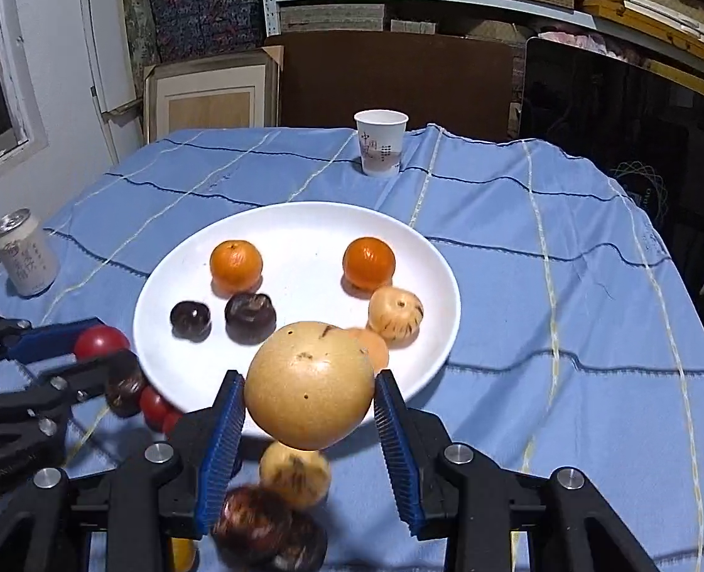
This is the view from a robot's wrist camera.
The 3D distance between pixel 135,476 and pixel 598,240 comes to 48.5 cm.
The 3D distance between pixel 343,120 and pixel 274,301 comes to 117.8 cm.
The 3D distance between pixel 438,169 and pixel 83,490 comes to 56.1 cm.
The range offset of pixel 343,120 beyond pixel 135,476 is 126.4 cm.
